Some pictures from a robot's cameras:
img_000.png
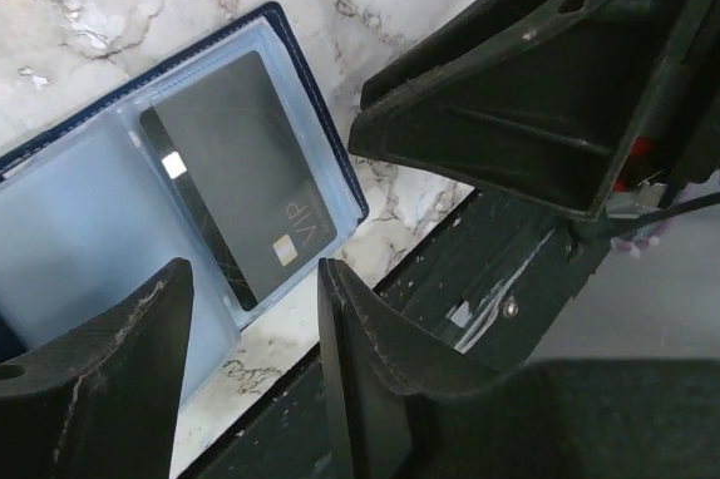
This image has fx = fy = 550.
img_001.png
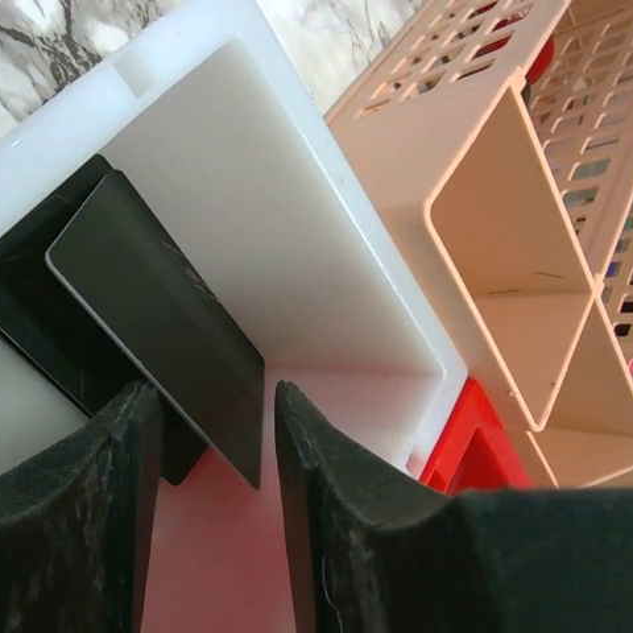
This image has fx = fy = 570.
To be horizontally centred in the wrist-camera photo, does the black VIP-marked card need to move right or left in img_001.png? right
